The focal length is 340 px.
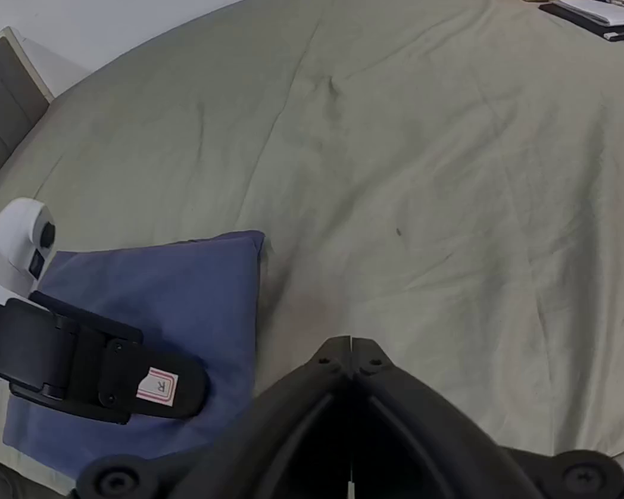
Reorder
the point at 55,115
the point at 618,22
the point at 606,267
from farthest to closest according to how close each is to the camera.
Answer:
the point at 55,115 > the point at 618,22 > the point at 606,267

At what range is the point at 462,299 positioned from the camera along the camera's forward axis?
0.631ft

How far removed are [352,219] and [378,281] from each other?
55 mm

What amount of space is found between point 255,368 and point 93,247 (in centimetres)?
24.7

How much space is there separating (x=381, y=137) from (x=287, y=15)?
1.644 feet

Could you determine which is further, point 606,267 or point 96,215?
point 96,215

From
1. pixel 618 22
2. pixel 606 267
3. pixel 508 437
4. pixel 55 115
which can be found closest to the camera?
pixel 508 437

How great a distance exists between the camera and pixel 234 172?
1.051 ft

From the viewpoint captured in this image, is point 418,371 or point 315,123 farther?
point 315,123

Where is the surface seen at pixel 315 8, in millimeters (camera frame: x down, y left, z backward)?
(-493, 3, -579)

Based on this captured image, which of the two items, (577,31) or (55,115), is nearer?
(577,31)

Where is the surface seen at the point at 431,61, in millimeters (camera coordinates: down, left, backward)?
(-220, -139, -340)

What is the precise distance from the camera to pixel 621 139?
0.203 meters

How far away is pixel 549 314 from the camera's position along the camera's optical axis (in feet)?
0.545

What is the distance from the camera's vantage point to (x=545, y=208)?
202mm

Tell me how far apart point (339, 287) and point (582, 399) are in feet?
0.539

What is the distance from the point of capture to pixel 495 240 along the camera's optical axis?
20.4 cm

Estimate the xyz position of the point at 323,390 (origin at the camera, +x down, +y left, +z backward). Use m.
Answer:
(0.034, -0.002, -0.079)

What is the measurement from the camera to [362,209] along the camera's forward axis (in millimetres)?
250

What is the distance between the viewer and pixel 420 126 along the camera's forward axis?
0.283 meters

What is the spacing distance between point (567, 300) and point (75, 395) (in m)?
0.264

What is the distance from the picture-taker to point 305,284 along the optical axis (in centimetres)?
23.1

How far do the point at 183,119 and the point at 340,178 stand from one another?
282 mm
